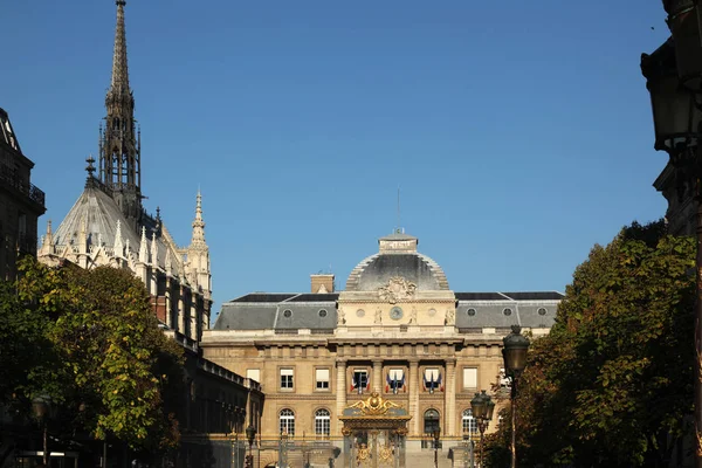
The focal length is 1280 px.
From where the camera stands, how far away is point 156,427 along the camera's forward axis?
218 feet

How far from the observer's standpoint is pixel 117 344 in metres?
58.3

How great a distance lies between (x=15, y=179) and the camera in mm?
63688

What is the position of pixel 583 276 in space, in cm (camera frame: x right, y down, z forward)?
(1298, 239, 7131)

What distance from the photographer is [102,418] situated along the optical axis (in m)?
55.6

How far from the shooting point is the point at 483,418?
41.4m

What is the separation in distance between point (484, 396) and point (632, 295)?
9782 millimetres

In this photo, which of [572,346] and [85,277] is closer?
[572,346]

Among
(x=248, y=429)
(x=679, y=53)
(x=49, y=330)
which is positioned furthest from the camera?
(x=248, y=429)

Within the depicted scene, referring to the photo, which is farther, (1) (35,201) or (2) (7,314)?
(1) (35,201)

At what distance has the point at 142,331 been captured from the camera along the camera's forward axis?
61.8 meters

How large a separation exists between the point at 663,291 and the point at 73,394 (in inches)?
1001

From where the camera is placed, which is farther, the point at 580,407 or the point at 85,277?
the point at 85,277

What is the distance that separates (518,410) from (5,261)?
2854cm

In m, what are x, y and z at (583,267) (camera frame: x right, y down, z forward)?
(13.21, 1.90, 72.56)

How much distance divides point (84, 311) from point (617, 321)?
26035mm

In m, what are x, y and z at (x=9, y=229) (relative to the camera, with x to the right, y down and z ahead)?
(-16.65, -0.20, 62.28)

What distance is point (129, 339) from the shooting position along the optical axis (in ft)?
193

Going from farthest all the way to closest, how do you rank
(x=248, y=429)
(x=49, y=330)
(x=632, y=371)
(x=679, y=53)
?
(x=248, y=429) > (x=49, y=330) > (x=632, y=371) > (x=679, y=53)

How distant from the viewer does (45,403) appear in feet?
106

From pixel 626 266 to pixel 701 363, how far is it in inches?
1633

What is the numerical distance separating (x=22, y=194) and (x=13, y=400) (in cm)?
1507

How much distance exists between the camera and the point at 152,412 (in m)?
65.9
